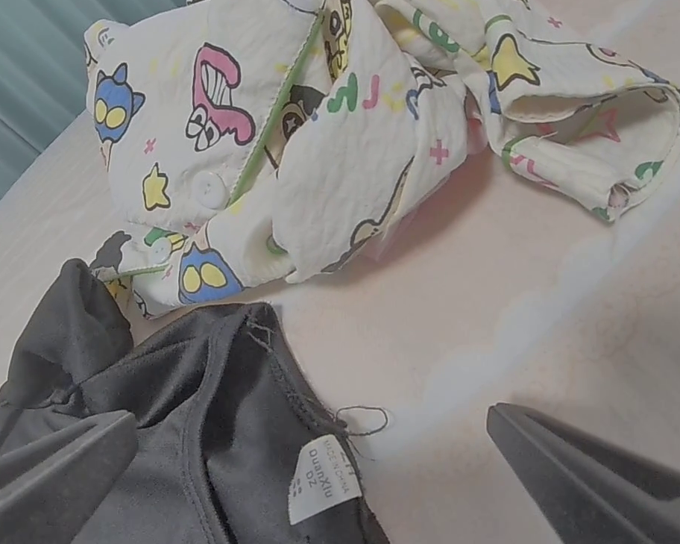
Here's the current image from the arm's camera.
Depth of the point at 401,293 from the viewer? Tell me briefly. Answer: It's roughly 5.8 inches from the lens.
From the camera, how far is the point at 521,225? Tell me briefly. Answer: I'd estimate 5.4 inches.
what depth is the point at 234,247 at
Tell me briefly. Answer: 5.5 inches, roughly.
